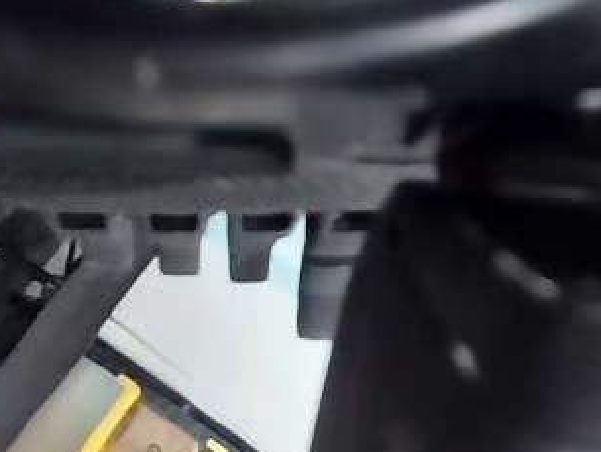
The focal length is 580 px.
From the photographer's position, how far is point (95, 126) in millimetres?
53

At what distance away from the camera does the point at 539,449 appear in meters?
0.04

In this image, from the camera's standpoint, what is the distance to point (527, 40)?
49 mm

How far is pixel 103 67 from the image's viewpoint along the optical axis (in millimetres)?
47

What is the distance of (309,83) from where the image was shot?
0.05 meters

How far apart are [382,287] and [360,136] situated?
14 mm

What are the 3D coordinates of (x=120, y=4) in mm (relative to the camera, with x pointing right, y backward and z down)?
(-13, -45, -16)

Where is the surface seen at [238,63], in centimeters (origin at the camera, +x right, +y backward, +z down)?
(-0.5, -4.8, -1.2)

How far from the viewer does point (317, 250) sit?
0.344ft

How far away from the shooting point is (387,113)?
0.05m

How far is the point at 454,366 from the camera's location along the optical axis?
0.05 m

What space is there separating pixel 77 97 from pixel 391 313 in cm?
3.2

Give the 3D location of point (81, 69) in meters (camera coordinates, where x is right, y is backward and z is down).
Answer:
(-0.017, -0.047, -0.012)

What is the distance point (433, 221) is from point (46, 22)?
34mm

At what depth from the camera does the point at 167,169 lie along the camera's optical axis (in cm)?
6.2

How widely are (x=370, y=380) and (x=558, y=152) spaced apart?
0.02 m
